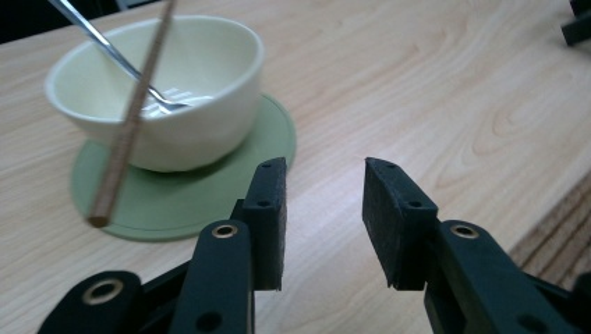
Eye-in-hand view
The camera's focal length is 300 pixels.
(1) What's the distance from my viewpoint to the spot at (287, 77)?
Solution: The spot at (287, 77) sits 28.9 centimeters from the camera.
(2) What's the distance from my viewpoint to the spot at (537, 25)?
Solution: The spot at (537, 25) sits 34.6 centimeters from the camera.
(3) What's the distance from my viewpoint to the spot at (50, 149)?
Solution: The spot at (50, 149) sits 23.0 centimeters from the camera.
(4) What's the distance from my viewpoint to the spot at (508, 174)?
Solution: The spot at (508, 174) sits 20.1 centimeters from the camera.
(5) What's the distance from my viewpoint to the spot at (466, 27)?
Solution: The spot at (466, 27) sits 34.9 centimeters from the camera.
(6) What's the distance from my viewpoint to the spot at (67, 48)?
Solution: The spot at (67, 48) sits 34.4 centimeters from the camera.
